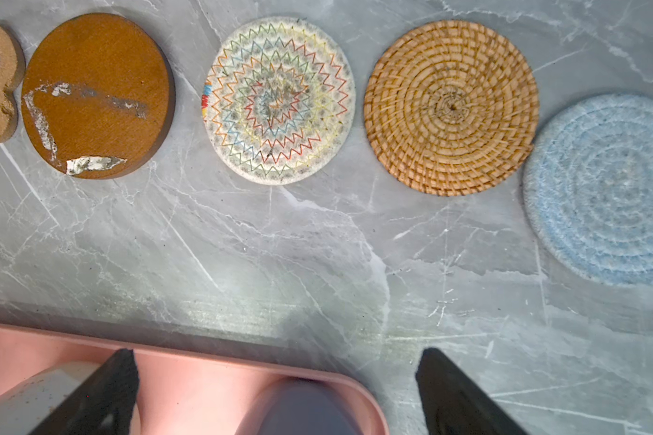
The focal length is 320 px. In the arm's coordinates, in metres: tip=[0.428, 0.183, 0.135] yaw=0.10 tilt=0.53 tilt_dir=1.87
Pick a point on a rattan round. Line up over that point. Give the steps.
Rattan round: at (451, 107)
Where the gripper would land: (299, 274)
Error right in the image ~ 0.099 m
Error up in the image ~ 0.103 m
Image right, in the arm's axes = (cos(yaw), sin(yaw)) = (cos(0.10), sin(0.10)) = (0.995, 0.100)
Image up, in the arm's axes = (-sin(yaw), cos(yaw)) = (-0.100, 0.995)
Move = error right * image right + error up * image up = 0.099 * (0.995, 0.100) + 0.103 * (-0.100, 0.995) = (0.088, 0.112) m
Target = tip + move = (0.428, 0.183) + (0.088, 0.112) = (0.516, 0.295) m
Distance to move = sqrt(0.088**2 + 0.112**2) = 0.142 m
Already lined up (within 0.02 m)? 0.142 >= 0.02, so no
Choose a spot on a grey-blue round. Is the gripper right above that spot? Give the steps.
Grey-blue round: at (618, 189)
Where the gripper would land: (299, 274)
Error right in the image ~ 0.193 m
Error up in the image ~ 0.052 m
Image right, in the arm's axes = (cos(yaw), sin(yaw)) = (cos(0.10), sin(0.10)) = (0.995, 0.100)
Image up, in the arm's axes = (-sin(yaw), cos(yaw)) = (-0.100, 0.995)
Move = error right * image right + error up * image up = 0.193 * (0.995, 0.100) + 0.052 * (-0.100, 0.995) = (0.187, 0.071) m
Target = tip + move = (0.428, 0.183) + (0.187, 0.071) = (0.615, 0.254) m
Distance to move = sqrt(0.187**2 + 0.071**2) = 0.200 m
Lined up (within 0.02 m)? 0.200 >= 0.02, so no
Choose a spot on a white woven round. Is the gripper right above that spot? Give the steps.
White woven round: at (280, 100)
Where the gripper would land: (299, 274)
Error right in the image ~ -0.012 m
Error up in the image ~ 0.110 m
Image right, in the arm's axes = (cos(yaw), sin(yaw)) = (cos(0.10), sin(0.10)) = (0.995, 0.100)
Image up, in the arm's axes = (-sin(yaw), cos(yaw)) = (-0.100, 0.995)
Move = error right * image right + error up * image up = -0.012 * (0.995, 0.100) + 0.110 * (-0.100, 0.995) = (-0.023, 0.108) m
Target = tip + move = (0.428, 0.183) + (-0.023, 0.108) = (0.405, 0.291) m
Distance to move = sqrt((-0.023)**2 + 0.108**2) = 0.110 m
Lined up (within 0.02 m)? 0.110 >= 0.02, so no
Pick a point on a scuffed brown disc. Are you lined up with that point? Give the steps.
Scuffed brown disc: at (94, 93)
Where the gripper would land: (299, 274)
Error right in the image ~ -0.141 m
Error up in the image ~ 0.117 m
Image right, in the arm's axes = (cos(yaw), sin(yaw)) = (cos(0.10), sin(0.10)) = (0.995, 0.100)
Image up, in the arm's axes = (-sin(yaw), cos(yaw)) = (-0.100, 0.995)
Move = error right * image right + error up * image up = -0.141 * (0.995, 0.100) + 0.117 * (-0.100, 0.995) = (-0.152, 0.102) m
Target = tip + move = (0.428, 0.183) + (-0.152, 0.102) = (0.276, 0.285) m
Distance to move = sqrt((-0.152)**2 + 0.102**2) = 0.183 m
Lined up (within 0.02 m)? 0.183 >= 0.02, so no
